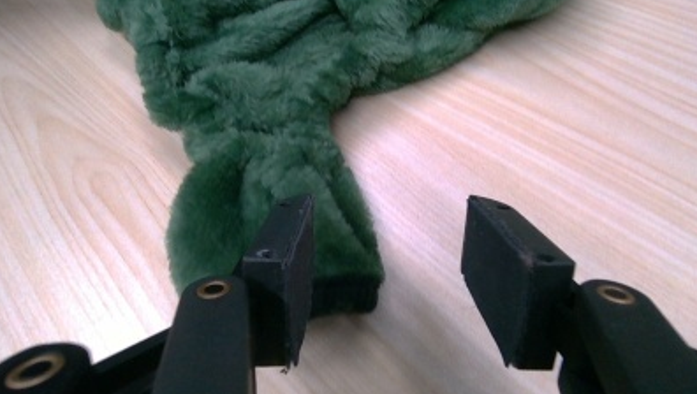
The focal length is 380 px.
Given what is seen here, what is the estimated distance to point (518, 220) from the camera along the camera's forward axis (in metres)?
0.083

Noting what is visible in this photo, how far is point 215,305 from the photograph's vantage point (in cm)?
6.3

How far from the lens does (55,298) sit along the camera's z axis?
142 mm

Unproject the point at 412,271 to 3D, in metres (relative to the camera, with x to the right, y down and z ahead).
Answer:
(0.023, 0.027, 0.138)

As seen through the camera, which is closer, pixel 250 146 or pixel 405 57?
pixel 250 146

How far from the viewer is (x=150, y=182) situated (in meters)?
0.164

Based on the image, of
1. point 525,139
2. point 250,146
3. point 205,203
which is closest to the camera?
point 205,203

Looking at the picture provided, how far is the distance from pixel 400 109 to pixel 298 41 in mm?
57

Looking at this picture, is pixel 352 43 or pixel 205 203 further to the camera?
pixel 352 43

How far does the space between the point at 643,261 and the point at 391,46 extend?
0.127 m

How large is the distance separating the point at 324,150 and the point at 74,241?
0.107 meters

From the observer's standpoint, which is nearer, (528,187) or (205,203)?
(205,203)

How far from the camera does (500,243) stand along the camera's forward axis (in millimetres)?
78

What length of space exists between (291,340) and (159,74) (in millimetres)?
131

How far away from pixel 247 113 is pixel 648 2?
21.6cm

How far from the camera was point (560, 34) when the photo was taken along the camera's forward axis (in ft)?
0.633

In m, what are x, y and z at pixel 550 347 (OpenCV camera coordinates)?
(0.038, 0.028, 0.071)

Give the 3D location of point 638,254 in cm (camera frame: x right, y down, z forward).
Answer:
(10.4, 2.0, 13.5)

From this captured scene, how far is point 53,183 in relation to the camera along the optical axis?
0.167 m

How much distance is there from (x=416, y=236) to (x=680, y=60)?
0.158 metres

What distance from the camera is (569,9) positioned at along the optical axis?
0.660 feet

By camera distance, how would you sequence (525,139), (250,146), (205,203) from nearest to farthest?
1. (205,203)
2. (250,146)
3. (525,139)

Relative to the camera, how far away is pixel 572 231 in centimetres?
14.1
